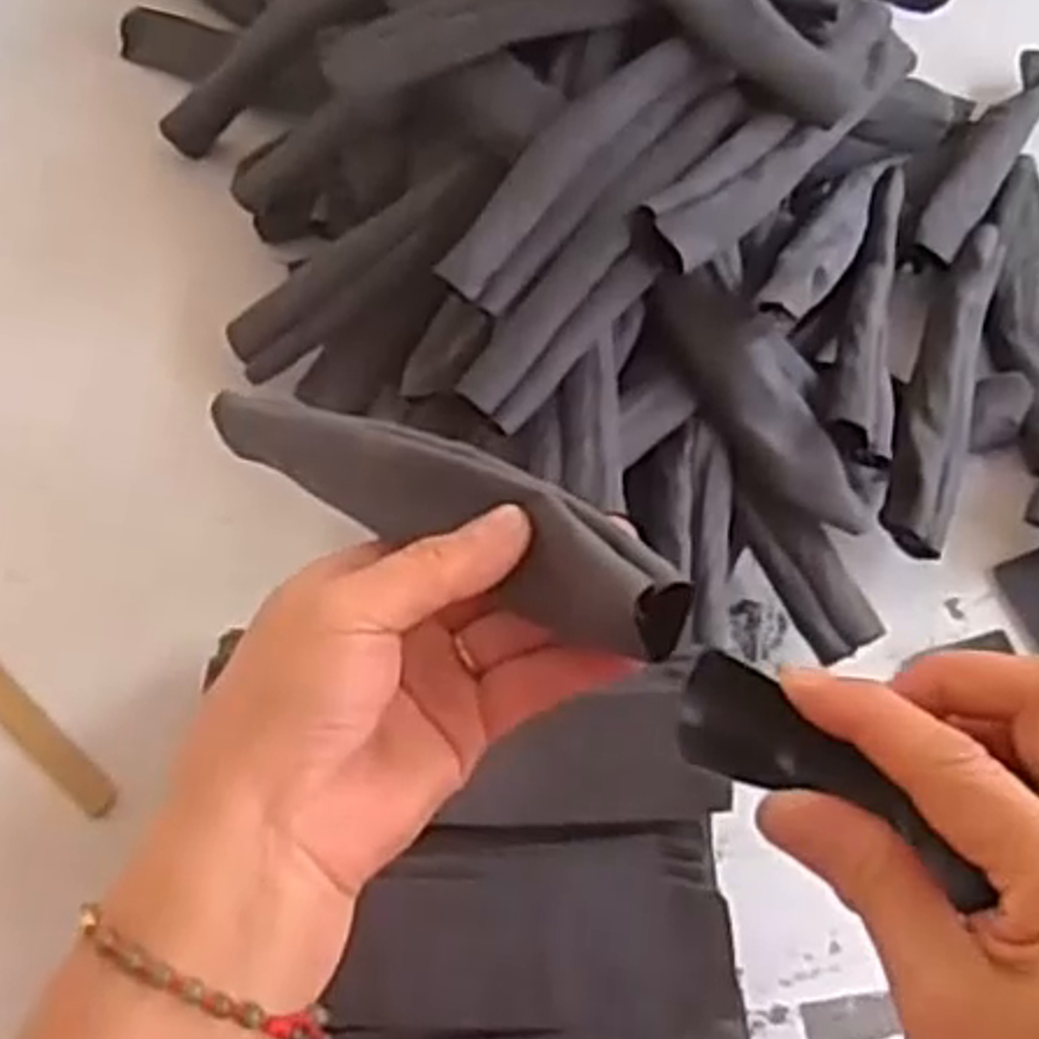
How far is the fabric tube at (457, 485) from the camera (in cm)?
42.0
